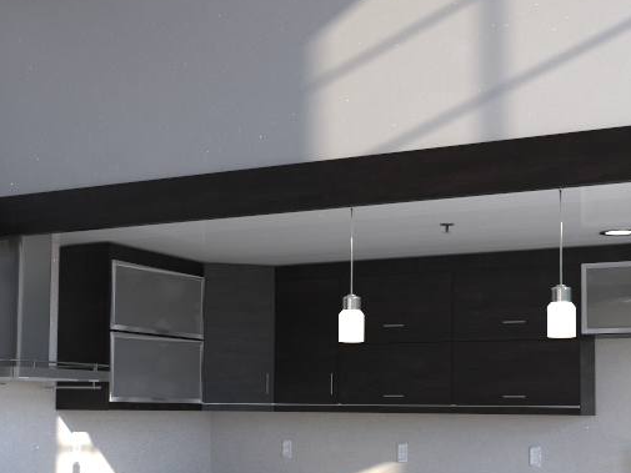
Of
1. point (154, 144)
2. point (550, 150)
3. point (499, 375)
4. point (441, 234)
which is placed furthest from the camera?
point (499, 375)

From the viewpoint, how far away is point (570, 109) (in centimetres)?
412

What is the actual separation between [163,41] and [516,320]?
250 centimetres

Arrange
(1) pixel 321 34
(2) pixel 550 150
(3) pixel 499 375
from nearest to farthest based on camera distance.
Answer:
1. (2) pixel 550 150
2. (1) pixel 321 34
3. (3) pixel 499 375

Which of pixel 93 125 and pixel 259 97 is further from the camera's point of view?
pixel 93 125

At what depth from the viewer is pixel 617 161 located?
157 inches

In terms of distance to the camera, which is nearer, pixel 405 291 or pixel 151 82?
pixel 151 82

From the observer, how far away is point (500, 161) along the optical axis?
4185 millimetres

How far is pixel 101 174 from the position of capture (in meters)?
5.10

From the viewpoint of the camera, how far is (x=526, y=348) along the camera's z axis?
610cm

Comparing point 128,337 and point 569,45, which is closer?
point 569,45

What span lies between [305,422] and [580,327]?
6.39 ft

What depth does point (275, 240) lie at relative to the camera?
5.92 metres

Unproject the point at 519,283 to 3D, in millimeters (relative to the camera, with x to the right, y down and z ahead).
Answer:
(1126, 266, 6174)

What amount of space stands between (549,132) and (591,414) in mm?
2494

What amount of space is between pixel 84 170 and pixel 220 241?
105cm

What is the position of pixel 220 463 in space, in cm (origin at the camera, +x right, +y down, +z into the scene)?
(-63, 152, 728)

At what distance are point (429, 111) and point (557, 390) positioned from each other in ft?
7.38

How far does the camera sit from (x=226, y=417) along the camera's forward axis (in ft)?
24.0

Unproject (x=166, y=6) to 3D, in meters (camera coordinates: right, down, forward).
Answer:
(-0.67, -1.02, 5.05)

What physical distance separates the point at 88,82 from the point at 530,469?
10.7 feet

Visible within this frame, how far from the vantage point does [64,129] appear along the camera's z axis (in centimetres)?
524

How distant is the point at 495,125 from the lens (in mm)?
4247
